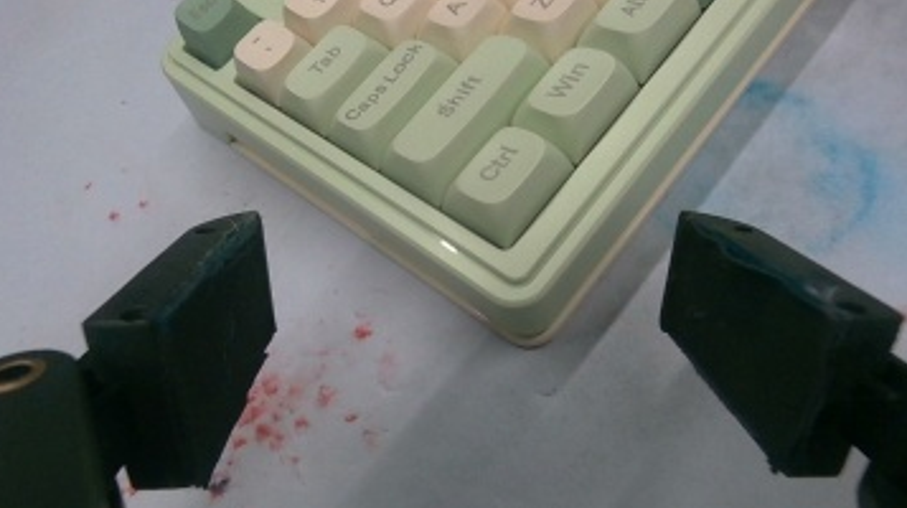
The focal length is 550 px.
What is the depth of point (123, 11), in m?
0.246
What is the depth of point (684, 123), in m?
0.114
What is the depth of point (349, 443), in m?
0.126
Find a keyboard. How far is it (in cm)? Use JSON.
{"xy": [481, 110], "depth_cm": 11.6}
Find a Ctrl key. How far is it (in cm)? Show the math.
Location: (501, 191)
Opposite edges: (470, 229), (542, 140)
Size in the image = √((542 - 470)² + (229 - 140)²) = 114 px
True size ≈ 2.2 cm
Distance = focal length × true size / size in the image = 550 × 2.2 / 114 = 10.6 cm
